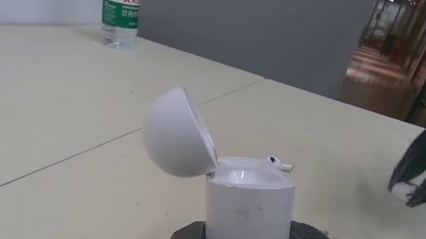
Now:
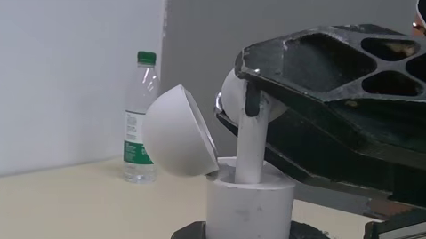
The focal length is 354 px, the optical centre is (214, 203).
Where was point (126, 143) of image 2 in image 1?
[105, 1]
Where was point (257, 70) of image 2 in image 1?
moved
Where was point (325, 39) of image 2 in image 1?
moved
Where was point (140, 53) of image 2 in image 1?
out of view
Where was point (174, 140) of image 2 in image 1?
moved
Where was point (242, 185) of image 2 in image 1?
moved
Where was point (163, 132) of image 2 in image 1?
moved
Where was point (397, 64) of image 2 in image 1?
out of view
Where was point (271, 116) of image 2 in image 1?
out of view
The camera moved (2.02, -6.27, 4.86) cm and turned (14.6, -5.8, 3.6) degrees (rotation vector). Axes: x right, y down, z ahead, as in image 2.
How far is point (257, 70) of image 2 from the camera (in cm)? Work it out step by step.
Match in image 1: it moved, so can't triangulate
Depth by eye ≈ 6.9 cm
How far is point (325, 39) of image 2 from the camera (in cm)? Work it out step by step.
Match in image 1: it moved, so can't triangulate
Depth by eye ≈ 7.3 cm
